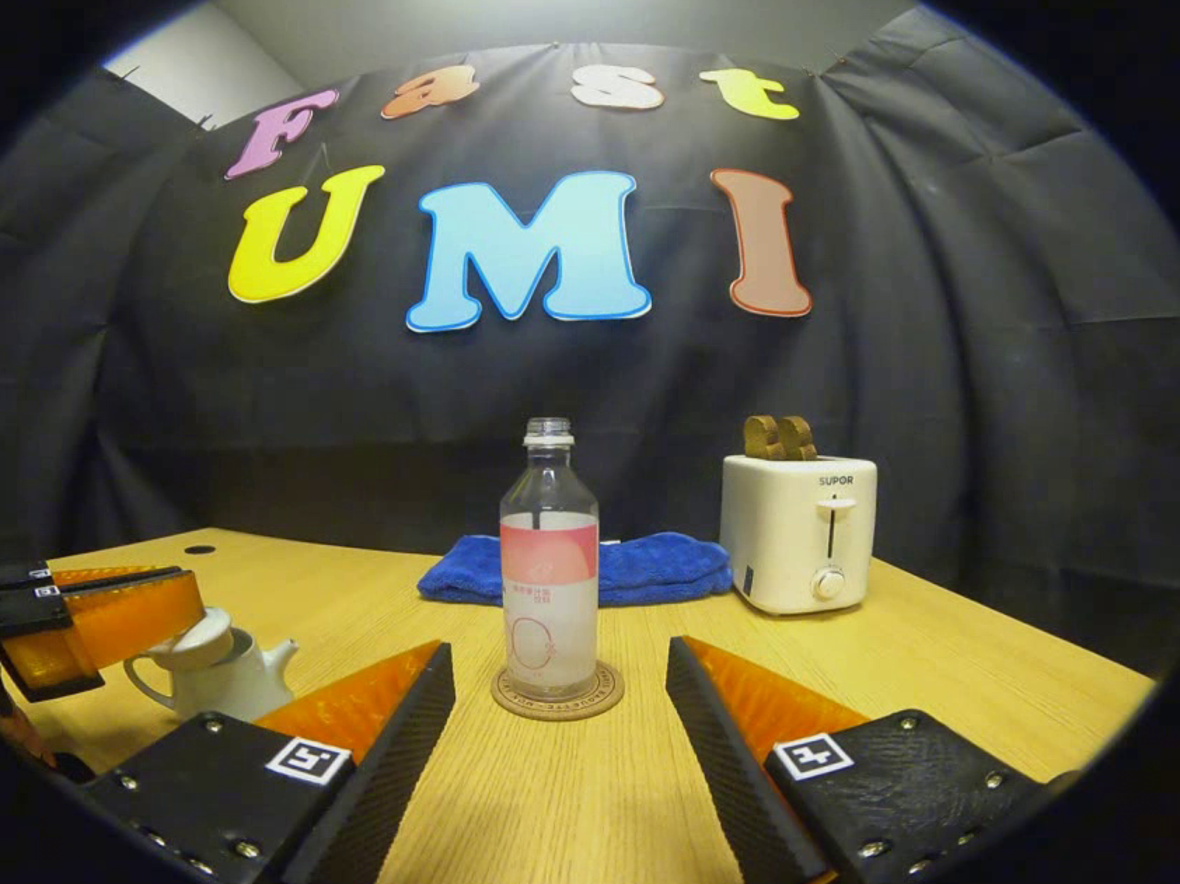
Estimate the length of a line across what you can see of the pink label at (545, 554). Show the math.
Real span ≈ 4.6 cm
Edges: (502, 555), (596, 553)
Span in the image = sqrt((596 - 502)^2 + (555 - 553)^2) = 94 px
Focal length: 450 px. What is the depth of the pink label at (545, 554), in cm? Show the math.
Depth = focal length * real span / span in the image = 450 * 4.6 / 94 = 22.0 cm
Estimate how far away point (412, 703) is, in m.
0.098
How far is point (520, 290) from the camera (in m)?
0.534
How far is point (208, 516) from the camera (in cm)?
60.7
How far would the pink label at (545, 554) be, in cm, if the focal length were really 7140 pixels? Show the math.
Depth = focal length * real span / span in the image = 7140 * 4.6 / 94 = 349.4 cm
